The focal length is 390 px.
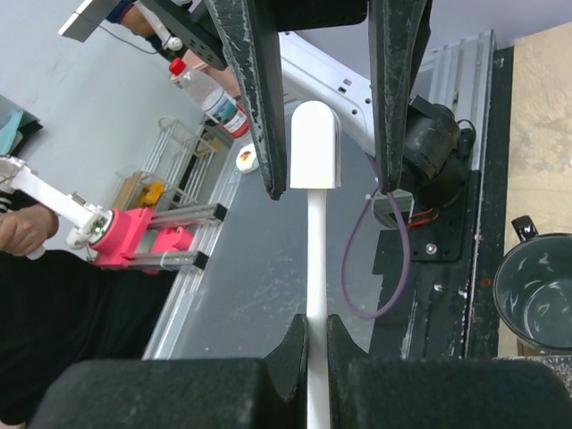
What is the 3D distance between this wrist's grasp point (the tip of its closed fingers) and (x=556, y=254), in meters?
0.259

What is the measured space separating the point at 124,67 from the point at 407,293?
280.0 centimetres

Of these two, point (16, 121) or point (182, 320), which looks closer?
point (182, 320)

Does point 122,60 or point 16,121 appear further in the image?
point 122,60

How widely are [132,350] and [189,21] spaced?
2.835 feet

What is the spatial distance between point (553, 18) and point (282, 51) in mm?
431

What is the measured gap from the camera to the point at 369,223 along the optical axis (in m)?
0.556

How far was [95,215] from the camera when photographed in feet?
3.104

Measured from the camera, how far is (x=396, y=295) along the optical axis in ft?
1.505

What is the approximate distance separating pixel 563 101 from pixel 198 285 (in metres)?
0.665

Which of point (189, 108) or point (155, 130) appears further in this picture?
point (189, 108)

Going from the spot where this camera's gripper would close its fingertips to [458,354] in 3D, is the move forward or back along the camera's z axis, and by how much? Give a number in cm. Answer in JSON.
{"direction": "forward", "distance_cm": 24.6}

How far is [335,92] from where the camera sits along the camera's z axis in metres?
0.409

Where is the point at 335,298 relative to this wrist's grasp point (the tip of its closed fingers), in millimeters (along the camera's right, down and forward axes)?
(56, 79, 385)

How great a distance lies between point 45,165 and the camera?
7.657 ft

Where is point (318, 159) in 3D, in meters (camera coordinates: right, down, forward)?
(0.010, -0.016, 0.117)

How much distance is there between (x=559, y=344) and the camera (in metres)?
0.304

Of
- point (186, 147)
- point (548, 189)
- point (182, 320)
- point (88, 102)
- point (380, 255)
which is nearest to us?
point (548, 189)

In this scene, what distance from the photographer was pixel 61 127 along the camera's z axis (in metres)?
2.410

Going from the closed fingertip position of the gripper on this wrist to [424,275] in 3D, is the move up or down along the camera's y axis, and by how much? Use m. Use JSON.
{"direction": "down", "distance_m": 0.037}

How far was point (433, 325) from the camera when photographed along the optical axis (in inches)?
16.70

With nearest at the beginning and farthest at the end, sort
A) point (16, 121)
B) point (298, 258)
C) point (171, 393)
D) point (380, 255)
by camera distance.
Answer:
point (171, 393) < point (380, 255) < point (298, 258) < point (16, 121)

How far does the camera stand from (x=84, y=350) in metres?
0.983

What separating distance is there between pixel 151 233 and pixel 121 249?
78 mm

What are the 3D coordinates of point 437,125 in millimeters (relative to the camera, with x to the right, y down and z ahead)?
(161, -94, 398)

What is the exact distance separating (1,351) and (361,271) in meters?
0.796

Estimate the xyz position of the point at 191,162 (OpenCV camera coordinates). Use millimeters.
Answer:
(-718, -403, 3085)
